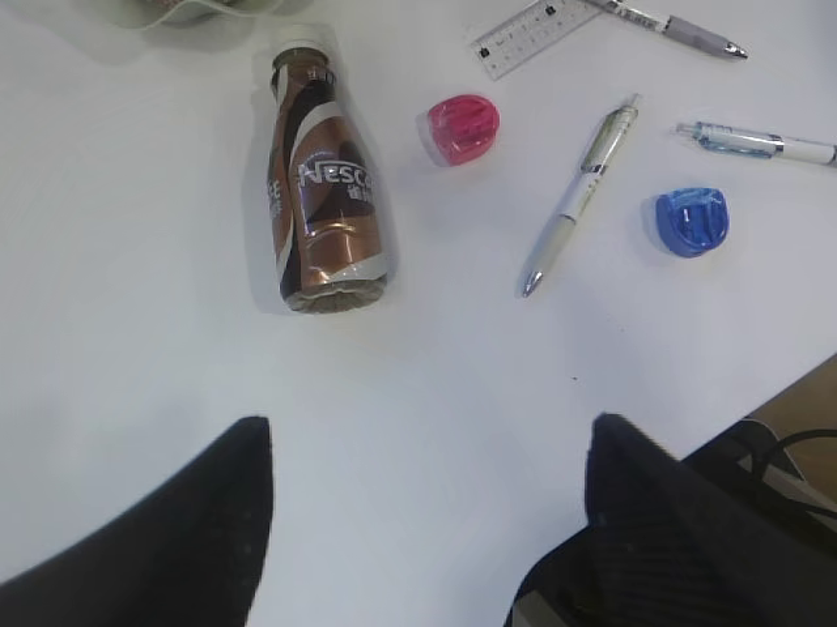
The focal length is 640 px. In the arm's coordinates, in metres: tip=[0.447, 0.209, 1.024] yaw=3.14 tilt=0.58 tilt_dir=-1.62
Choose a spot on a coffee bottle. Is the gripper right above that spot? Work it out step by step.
Coffee bottle: at (327, 235)
Where the gripper would land: (412, 439)
Error right in the image ≈ -0.045 m
Error up in the image ≈ 0.102 m
Image right, in the arm's axes = (cos(yaw), sin(yaw)) = (cos(3.14), sin(3.14)) = (-1.000, 0.002)
Image up, in the arm's axes = (-sin(yaw), cos(yaw)) = (-0.002, -1.000)
Move = error right · image right + error up · image up = -0.045 · (-1.000, 0.002) + 0.102 · (-0.002, -1.000) = (0.045, -0.102) m
New position = tip + move = (0.447, 0.209) + (0.045, -0.102) = (0.492, 0.107) m
Length of the move = √(0.045² + (-0.102)²) = 0.111 m
Lined up (within 0.02 m)? 0.111 ≥ 0.02, so no
